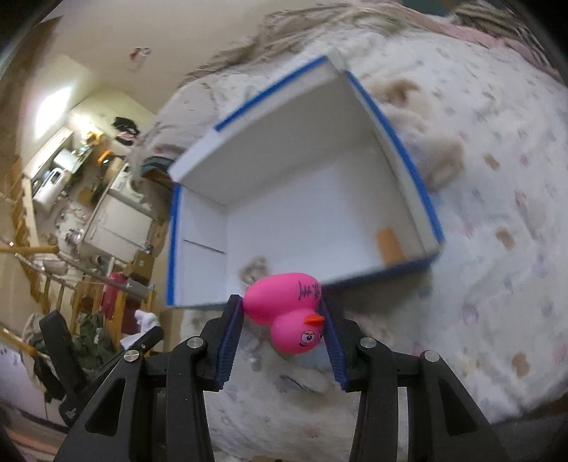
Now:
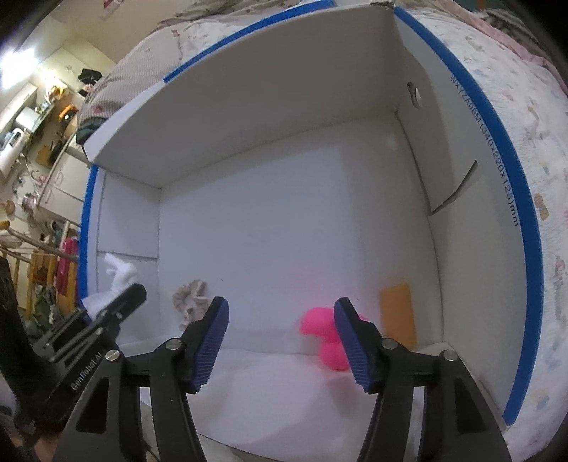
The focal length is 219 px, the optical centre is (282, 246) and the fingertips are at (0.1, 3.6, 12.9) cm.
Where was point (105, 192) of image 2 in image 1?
[188, 204]
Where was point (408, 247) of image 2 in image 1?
[388, 208]
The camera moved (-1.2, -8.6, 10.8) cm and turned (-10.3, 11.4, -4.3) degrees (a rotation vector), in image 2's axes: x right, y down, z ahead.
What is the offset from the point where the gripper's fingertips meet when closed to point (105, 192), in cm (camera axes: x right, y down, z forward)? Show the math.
In image 1: (188, 204)
Lens distortion: too large to triangulate
Estimated depth ~ 19.7 cm
Right of the camera ~ -21.6 cm
Down from the camera ~ -6.6 cm
From the fingertips = (right, down, depth) - fingertips = (-21.6, -6.6, 19.7) - (0.1, 3.6, 12.9) = (-21.7, -10.2, 6.8) cm
Between the fingers? no
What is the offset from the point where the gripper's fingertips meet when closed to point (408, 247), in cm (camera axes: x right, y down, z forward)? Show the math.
In image 1: (388, 208)
Lens distortion: large, but it has little effect on this depth
Without the rotation = (388, 208) rotated by (10.3, -11.4, 4.3) degrees = (345, 176)
Disparity in y = 176 - 247 = -71 px
Pixels from centre = 176 - 246 = -70 px
Depth = (focal length * move down - pixels from centre * move ahead) / disparity = (219 * (-8.6) - (-70) * 10.8) / (-71) = (-1883.4 - (-756)) / (-71) = -1127.4 / (-71) = 15.9 cm
Right of the camera ~ 10.4 cm
Down from the camera ~ 0.0 cm
From the fingertips = (right, down, depth) - fingertips = (10.4, 0.0, 15.9) - (0.1, 3.6, 12.9) = (10.3, -3.6, 3.0) cm
Between the fingers? no
